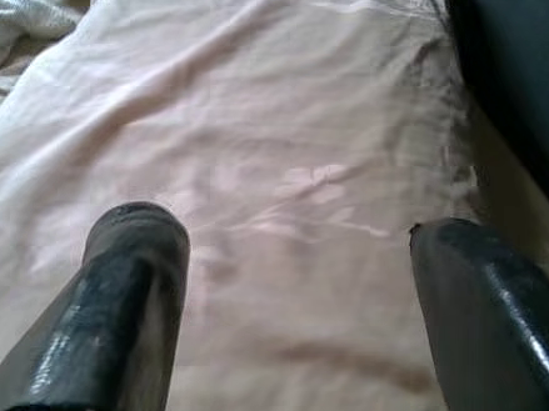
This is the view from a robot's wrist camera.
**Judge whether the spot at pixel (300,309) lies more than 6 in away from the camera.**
yes

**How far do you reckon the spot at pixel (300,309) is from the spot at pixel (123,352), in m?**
0.183 m

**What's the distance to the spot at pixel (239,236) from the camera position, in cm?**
27.2 cm

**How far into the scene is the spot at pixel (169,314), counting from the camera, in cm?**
8.0 cm

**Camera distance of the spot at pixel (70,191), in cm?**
29.8 cm

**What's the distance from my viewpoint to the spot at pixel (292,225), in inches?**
10.9 in

